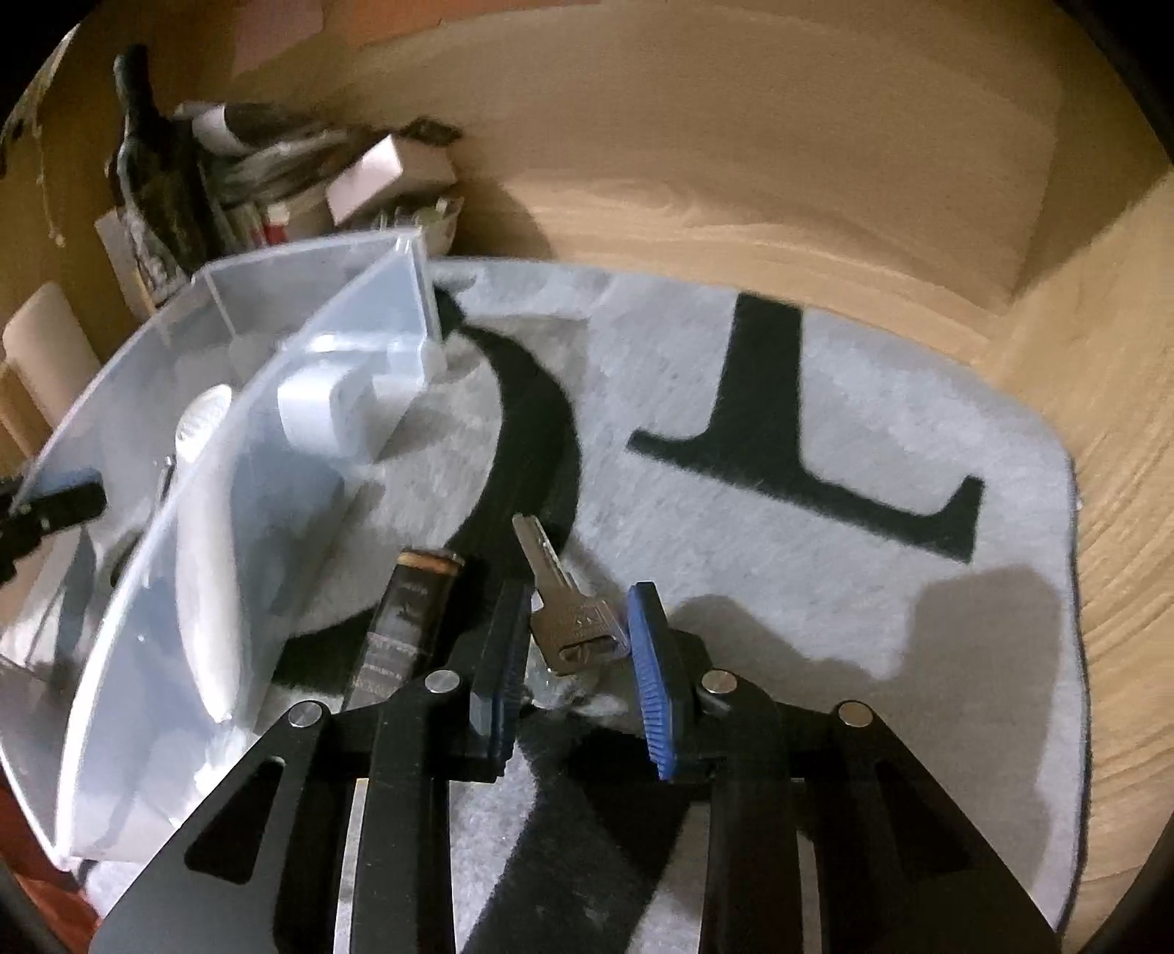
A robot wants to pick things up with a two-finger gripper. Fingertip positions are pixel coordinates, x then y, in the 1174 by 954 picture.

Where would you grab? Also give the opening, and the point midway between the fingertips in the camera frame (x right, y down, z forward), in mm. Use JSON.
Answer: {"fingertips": [[354, 732], [469, 536]], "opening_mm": 78, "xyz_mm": [-52, 46, 133]}

